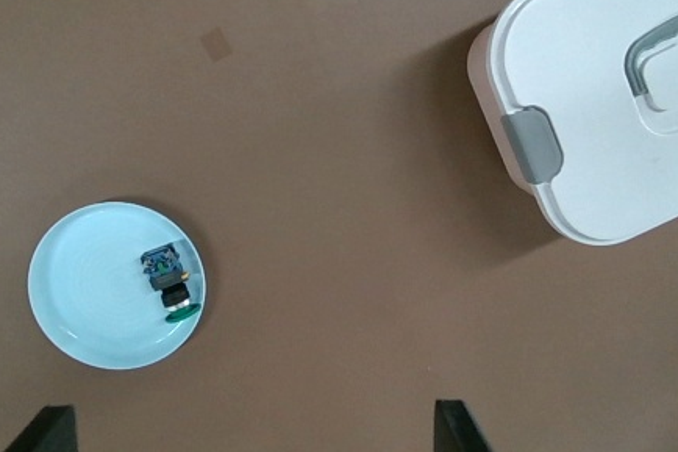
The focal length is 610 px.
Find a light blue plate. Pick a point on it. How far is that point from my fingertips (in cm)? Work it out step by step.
Where the fingertips would meet: pixel (259, 412), depth ≈ 16.4 cm
Light blue plate: pixel (96, 305), depth ≈ 65.7 cm
Forward = object depth - fingertip depth = 65.7 - 16.4 = 49.3 cm
Right of the fingertips ≈ -20.8 cm
Down from the fingertips ≈ 7.1 cm
Distance = sqrt(forward^2 + right^2 + down^2) = sqrt(49.3^2 + (-20.8)^2 + 7.1^2) = 54.0 cm
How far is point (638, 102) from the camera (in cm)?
50.9
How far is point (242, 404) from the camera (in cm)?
68.8
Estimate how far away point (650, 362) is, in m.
0.72
